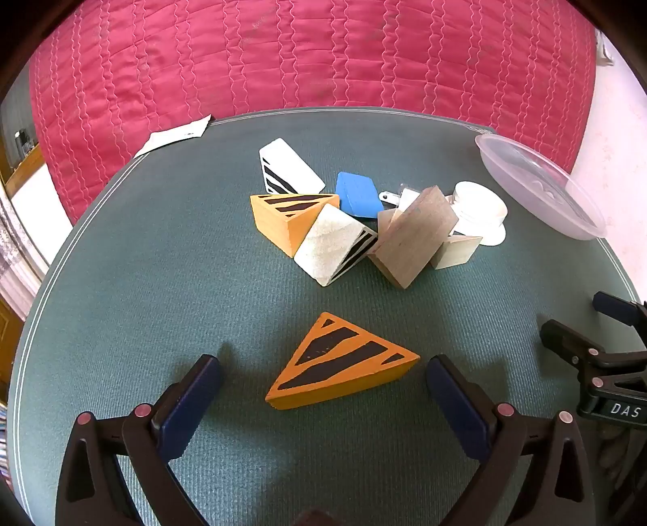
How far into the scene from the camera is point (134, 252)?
0.536 ft

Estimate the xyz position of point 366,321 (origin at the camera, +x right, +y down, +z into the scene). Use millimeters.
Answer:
(22, 19, 128)

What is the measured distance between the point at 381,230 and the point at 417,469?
13.0 cm

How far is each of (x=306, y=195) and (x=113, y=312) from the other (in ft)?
0.519

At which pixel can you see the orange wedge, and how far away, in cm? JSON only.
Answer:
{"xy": [344, 362], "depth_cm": 8.5}

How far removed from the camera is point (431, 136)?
31.1cm

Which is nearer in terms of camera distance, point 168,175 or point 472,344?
point 472,344

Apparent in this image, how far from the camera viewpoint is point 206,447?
0.285ft

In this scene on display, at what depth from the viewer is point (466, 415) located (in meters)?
0.067

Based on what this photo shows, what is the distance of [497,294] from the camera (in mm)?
137

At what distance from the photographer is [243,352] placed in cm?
11.7

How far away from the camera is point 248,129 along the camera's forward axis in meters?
0.324

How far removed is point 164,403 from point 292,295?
0.088m

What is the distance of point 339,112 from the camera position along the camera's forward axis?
371mm

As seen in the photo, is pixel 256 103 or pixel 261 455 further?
pixel 256 103

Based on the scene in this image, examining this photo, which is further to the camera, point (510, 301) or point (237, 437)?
point (510, 301)

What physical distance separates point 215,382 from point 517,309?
0.181 metres

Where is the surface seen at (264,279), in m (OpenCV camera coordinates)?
(-0.036, -0.002, 0.145)
